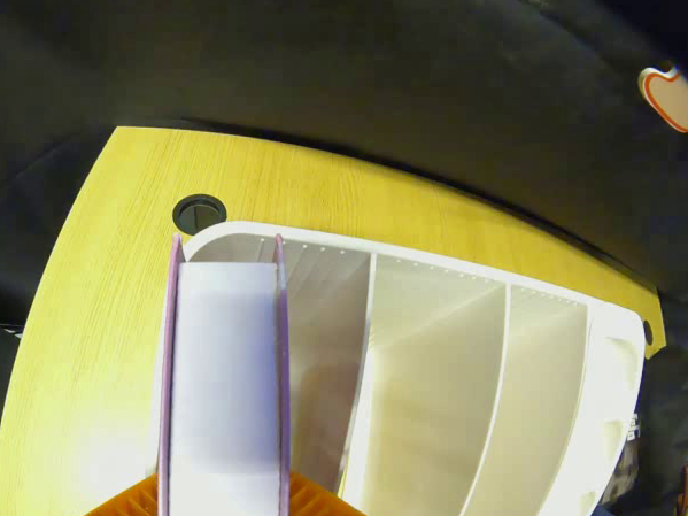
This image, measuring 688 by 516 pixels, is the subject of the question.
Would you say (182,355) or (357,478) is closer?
(182,355)

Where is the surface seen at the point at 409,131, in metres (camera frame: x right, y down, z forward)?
(0.080, -0.157, 0.383)

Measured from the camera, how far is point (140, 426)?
24.2 centimetres

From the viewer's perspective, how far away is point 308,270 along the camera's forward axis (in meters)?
0.183

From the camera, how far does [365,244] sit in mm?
172

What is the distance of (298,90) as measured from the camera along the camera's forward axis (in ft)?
1.102

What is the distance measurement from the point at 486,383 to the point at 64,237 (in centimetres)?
39.3

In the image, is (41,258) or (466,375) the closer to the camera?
(466,375)

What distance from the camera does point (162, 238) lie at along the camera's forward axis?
332 mm

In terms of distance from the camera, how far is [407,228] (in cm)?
45.1

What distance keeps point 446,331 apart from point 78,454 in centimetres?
32.0

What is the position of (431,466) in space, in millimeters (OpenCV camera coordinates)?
(70, 149, 207)

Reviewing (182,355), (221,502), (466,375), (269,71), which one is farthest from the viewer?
(269,71)

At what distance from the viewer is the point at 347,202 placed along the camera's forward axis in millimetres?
437

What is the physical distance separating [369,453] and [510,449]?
5.14 inches

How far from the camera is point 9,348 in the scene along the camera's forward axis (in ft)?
1.386

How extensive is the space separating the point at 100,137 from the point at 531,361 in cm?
53.5

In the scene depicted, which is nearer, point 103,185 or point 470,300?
point 470,300

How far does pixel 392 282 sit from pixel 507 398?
182mm

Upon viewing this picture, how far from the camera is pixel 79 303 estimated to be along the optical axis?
26.9cm

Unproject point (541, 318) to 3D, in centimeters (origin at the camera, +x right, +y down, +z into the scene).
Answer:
(15.1, 4.0, 24.4)

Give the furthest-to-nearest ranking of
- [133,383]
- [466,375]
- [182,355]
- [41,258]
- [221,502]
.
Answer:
[41,258] > [133,383] > [466,375] > [182,355] > [221,502]

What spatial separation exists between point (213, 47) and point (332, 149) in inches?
8.32
